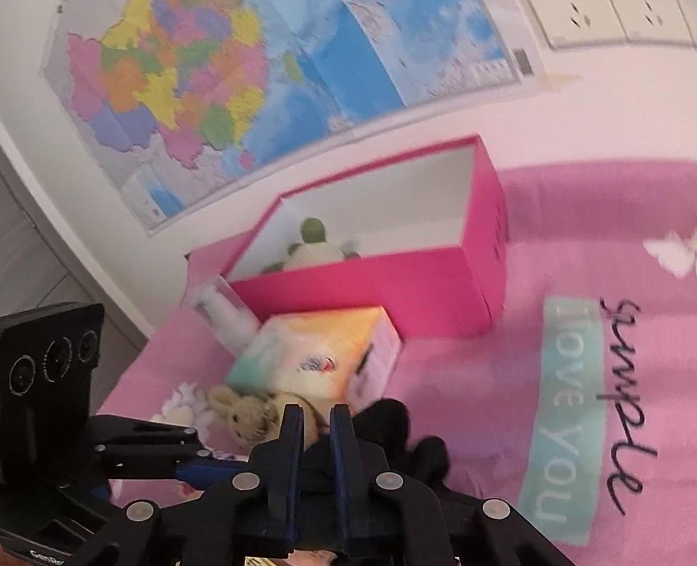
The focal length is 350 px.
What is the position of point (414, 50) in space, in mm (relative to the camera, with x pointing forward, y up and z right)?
(296, 243, 73)

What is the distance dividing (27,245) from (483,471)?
1.69 meters

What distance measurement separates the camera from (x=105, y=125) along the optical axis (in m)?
0.58

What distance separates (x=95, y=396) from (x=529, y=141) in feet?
5.56

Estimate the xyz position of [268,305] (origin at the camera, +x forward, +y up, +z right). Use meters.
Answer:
(0.331, -0.022, -0.078)

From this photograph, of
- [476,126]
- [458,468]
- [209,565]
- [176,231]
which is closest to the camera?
[209,565]

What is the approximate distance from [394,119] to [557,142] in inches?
7.19

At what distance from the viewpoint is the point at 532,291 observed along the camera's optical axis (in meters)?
0.27

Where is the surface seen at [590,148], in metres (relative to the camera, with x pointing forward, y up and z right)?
(0.272, 0.146, 0.250)

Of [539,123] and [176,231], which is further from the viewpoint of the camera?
[176,231]

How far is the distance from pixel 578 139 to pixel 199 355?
54.2 centimetres

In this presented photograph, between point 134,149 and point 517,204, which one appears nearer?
point 517,204

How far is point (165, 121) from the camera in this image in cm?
50.8

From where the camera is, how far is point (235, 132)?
471 mm

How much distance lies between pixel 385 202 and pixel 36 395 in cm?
38.7

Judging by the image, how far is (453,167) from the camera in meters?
0.34

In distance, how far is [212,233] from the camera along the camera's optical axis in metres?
0.69

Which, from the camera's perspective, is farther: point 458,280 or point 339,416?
point 458,280

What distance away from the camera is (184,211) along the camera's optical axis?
674 mm

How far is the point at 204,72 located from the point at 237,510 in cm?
53.2

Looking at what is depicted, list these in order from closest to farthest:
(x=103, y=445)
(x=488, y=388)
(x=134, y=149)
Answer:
(x=103, y=445)
(x=488, y=388)
(x=134, y=149)

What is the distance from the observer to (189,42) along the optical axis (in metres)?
0.37

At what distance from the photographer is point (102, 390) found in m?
1.21
